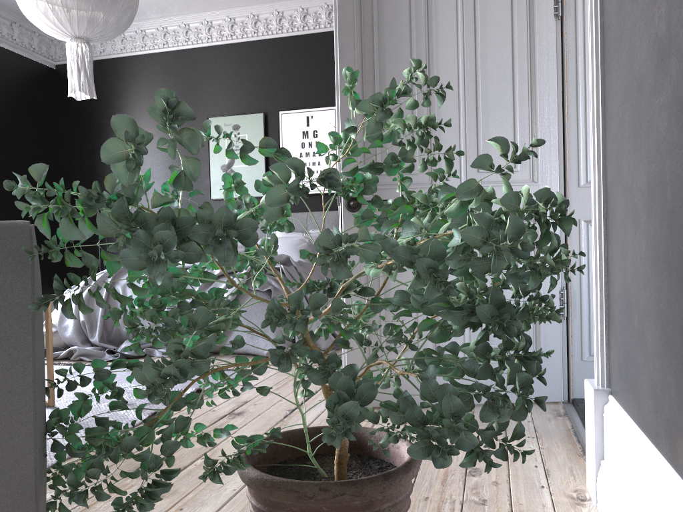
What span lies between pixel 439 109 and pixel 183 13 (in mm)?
5916

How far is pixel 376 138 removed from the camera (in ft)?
3.69

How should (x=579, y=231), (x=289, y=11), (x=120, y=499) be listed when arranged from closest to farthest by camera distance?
(x=120, y=499) < (x=579, y=231) < (x=289, y=11)

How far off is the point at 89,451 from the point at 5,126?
25.1ft

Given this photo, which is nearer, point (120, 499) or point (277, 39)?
point (120, 499)

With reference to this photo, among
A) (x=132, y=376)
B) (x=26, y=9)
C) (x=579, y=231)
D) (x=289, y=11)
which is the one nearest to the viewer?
(x=132, y=376)

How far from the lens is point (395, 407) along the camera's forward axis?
93 centimetres

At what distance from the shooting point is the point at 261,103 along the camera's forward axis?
7.54 metres

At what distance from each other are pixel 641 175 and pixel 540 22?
1843 millimetres

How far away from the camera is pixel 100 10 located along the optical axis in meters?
3.78

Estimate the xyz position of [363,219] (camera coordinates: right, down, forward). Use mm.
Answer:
(42, -91, 1121)

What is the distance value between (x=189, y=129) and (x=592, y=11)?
4.97ft

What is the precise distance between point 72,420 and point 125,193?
0.53 m

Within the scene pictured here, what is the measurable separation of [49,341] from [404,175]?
1.98 m

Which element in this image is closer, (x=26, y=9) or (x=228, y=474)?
(x=228, y=474)

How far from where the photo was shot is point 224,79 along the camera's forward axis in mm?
7650

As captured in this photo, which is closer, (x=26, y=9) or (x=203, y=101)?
(x=26, y=9)

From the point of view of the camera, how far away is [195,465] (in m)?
2.14

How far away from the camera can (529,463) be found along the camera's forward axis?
2066 millimetres

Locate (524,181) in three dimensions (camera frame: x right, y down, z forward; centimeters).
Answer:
(89, -42, 287)

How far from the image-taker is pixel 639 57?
130 centimetres

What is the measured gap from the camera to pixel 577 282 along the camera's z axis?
113 inches

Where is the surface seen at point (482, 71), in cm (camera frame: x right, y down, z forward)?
(68, -95, 286)
